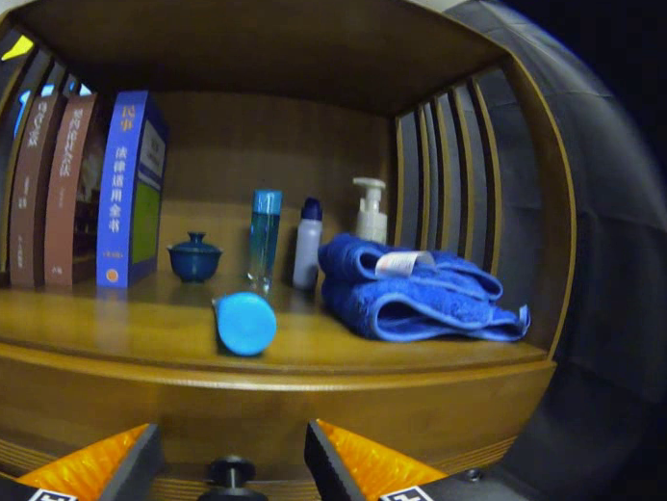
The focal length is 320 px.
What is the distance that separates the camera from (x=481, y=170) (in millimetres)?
354

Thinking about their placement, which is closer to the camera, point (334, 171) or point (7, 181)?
point (7, 181)

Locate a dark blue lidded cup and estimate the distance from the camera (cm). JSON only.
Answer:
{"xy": [194, 257], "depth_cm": 34.2}

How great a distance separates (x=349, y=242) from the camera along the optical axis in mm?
278

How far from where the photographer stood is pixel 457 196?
1.314ft

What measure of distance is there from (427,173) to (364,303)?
0.317 meters

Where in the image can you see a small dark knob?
[231,487]

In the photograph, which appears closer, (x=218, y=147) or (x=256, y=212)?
(x=256, y=212)

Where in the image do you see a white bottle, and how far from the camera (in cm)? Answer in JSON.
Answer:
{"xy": [307, 243], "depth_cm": 41.3}

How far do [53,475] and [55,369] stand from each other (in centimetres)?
6.6

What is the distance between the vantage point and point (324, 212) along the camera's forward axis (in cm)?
51.3

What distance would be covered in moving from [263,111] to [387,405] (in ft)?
1.680

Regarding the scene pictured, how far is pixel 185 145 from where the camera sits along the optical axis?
1.459 ft

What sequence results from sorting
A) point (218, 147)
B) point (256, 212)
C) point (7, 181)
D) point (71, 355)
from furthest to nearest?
point (218, 147) → point (256, 212) → point (7, 181) → point (71, 355)

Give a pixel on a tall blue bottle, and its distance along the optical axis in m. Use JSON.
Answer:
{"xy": [265, 234], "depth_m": 0.389}

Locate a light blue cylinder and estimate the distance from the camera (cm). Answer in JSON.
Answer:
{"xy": [244, 323], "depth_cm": 15.0}

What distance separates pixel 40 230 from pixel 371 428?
0.365 metres

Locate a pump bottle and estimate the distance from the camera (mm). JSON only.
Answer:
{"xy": [371, 210], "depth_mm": 439}

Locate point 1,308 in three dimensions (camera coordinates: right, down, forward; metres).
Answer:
(-0.240, 0.039, 0.131)

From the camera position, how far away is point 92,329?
14.2cm

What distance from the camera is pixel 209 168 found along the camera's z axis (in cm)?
45.7

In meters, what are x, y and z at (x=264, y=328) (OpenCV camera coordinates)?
(-0.034, 0.045, 0.152)

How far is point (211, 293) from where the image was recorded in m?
0.302
